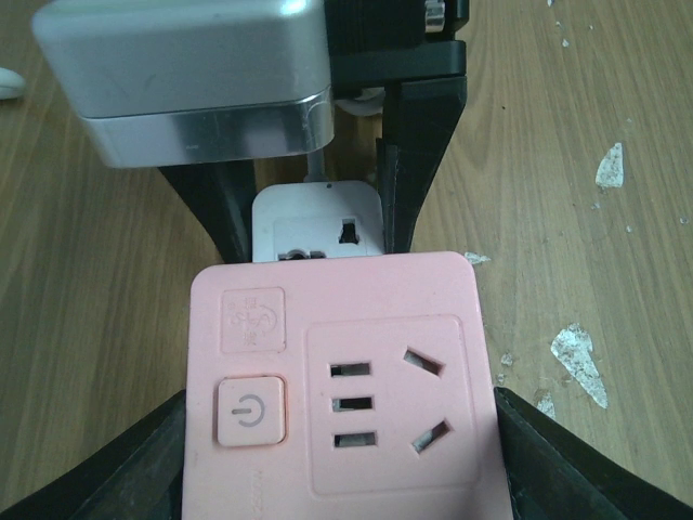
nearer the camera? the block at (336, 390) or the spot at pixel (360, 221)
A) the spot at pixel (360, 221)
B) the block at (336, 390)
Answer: B) the block at (336, 390)
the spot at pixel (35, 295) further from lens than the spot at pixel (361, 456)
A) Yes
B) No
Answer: A) Yes
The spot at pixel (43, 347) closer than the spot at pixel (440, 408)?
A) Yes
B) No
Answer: B) No
